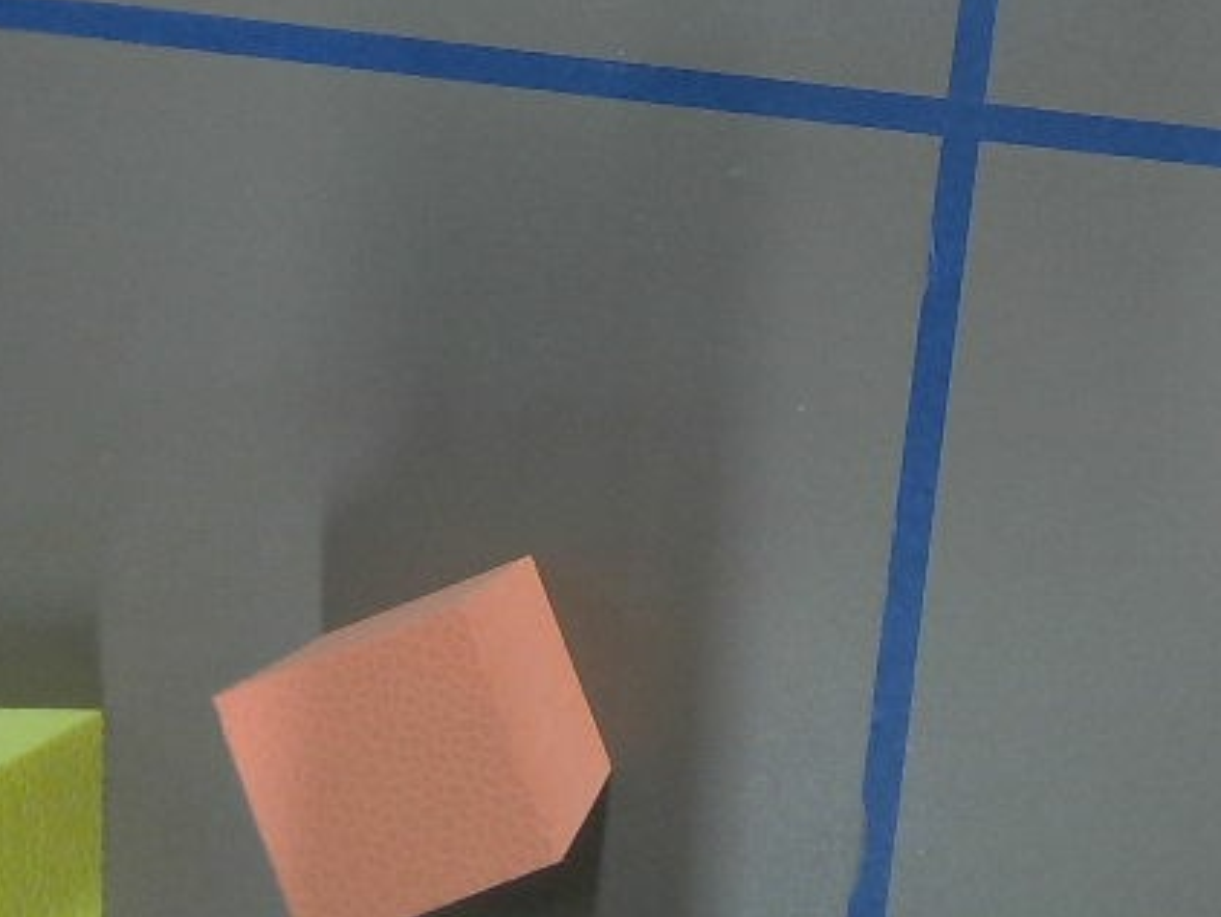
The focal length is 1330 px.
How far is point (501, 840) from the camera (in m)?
0.285
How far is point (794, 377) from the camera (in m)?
0.354
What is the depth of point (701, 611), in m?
0.353
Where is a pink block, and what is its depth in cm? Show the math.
Pixel: (418, 756)
Opposite edges: (254, 820), (584, 693)
Apparent span = √((584 − 254)² + (820 − 693)²) = 354 px
Real span ≈ 8.1 cm
Depth = focal length × real span / apparent span = 1330 × 8.1 / 354 = 30.4 cm
